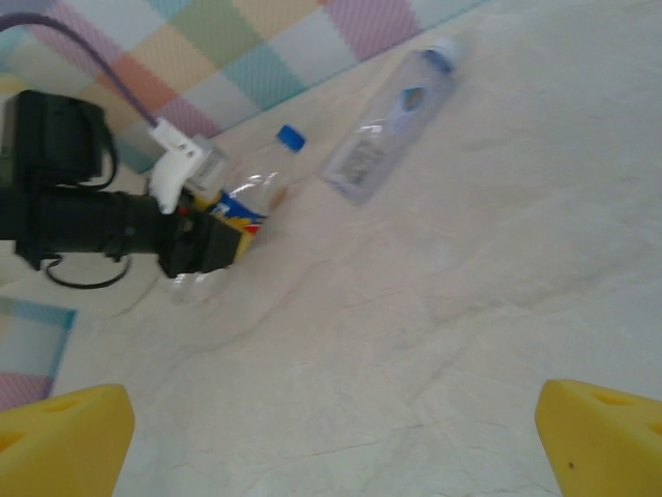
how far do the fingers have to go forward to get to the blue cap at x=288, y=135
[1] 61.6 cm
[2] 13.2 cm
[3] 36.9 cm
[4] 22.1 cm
[3]
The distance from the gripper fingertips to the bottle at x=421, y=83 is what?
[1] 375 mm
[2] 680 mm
[1]
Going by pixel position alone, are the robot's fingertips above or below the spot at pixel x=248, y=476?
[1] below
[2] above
[2]
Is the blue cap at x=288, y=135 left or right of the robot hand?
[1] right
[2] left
[2]
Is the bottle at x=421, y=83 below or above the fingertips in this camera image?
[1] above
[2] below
[1]
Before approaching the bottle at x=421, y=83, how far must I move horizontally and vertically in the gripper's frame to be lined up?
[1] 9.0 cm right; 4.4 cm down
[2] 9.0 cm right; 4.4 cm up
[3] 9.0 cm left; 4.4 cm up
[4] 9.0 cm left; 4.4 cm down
[2]
